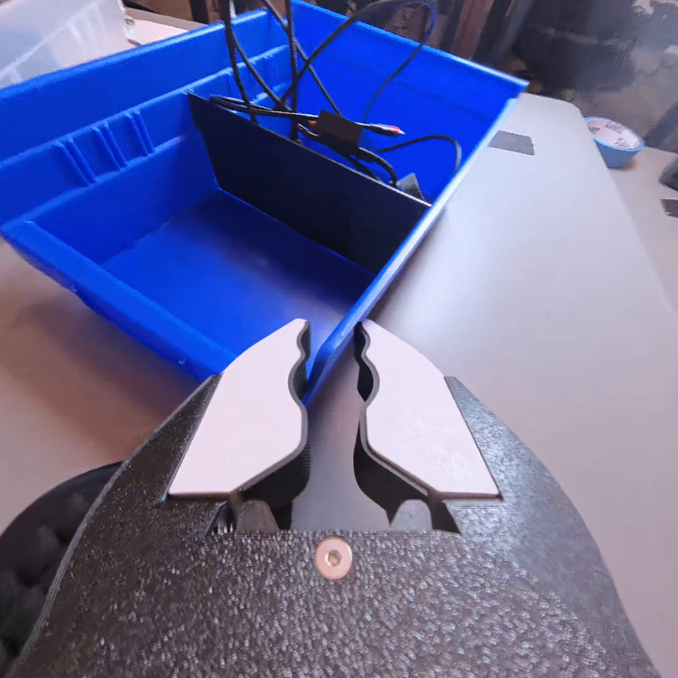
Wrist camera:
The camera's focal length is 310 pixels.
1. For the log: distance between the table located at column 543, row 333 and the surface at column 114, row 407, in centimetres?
Just about 30.7 centimetres.
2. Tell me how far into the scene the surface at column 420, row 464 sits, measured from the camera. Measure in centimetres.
Its depth is about 6.9 centimetres.
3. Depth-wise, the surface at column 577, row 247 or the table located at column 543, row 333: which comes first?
Should be the table located at column 543, row 333.
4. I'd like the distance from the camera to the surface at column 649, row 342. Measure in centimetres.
About 25.7 centimetres from the camera.
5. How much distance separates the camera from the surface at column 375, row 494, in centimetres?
The camera is 7.4 centimetres from the surface at column 375, row 494.
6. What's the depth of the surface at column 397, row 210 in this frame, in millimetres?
Around 194 millimetres.
